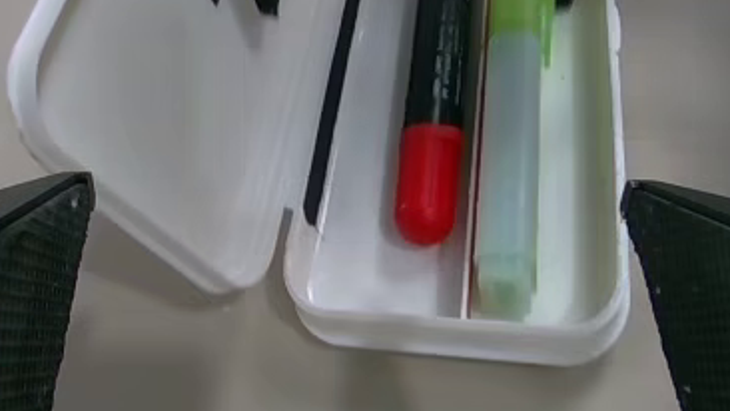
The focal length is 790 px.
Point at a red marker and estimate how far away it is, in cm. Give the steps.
Location: (431, 152)
Edge pixels: (409, 79), (461, 85)
Apparent size = sqrt((461 - 409)^2 + (85 - 79)^2) = 52 px
Real size: about 1.6 cm
Distance from the camera = focal length * real size / apparent size = 790 * 1.6 / 52 = 24.3 cm
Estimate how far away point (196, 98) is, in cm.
21.1
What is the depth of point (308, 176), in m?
0.246
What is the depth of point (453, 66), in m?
0.243
